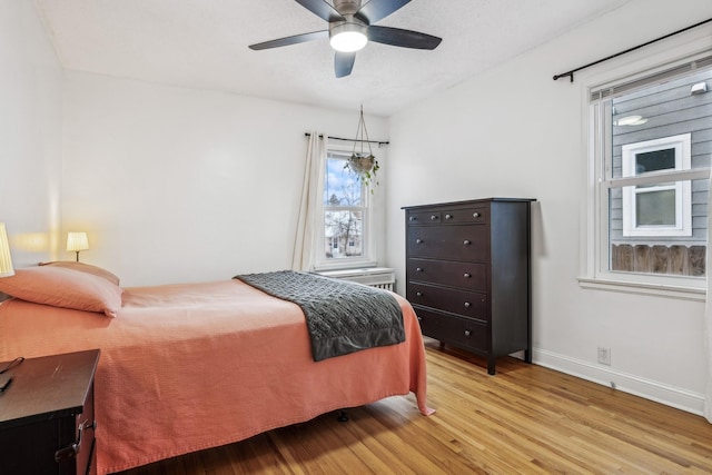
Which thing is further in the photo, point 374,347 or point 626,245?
point 626,245

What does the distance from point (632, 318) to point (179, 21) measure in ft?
12.2

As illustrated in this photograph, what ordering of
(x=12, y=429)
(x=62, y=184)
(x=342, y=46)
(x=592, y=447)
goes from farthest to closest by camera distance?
1. (x=62, y=184)
2. (x=342, y=46)
3. (x=592, y=447)
4. (x=12, y=429)

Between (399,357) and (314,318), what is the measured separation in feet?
2.06

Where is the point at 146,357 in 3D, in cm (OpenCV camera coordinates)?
(-88, 50, 159)

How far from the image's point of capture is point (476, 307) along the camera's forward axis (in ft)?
9.94

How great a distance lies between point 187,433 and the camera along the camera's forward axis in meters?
1.69

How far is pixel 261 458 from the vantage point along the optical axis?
6.13 feet

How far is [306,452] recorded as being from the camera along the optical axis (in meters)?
1.93

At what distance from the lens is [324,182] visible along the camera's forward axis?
4.56 metres

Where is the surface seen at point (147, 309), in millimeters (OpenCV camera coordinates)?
(-1133, 393, 2059)

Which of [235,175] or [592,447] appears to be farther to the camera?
[235,175]

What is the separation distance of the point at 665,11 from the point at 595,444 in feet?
8.54

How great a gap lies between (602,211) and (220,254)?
3463mm

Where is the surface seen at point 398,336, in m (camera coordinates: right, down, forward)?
(0.26, 0.59, 2.27)

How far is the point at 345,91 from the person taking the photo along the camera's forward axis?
403 cm

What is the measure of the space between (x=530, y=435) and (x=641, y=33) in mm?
2614

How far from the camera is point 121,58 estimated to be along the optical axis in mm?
3189

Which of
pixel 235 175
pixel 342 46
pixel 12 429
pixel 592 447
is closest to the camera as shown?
pixel 12 429

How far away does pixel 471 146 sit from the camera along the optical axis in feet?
12.4

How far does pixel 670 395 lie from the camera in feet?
7.73

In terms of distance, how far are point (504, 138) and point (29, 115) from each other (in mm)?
3527

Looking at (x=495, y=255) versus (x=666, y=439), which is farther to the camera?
(x=495, y=255)
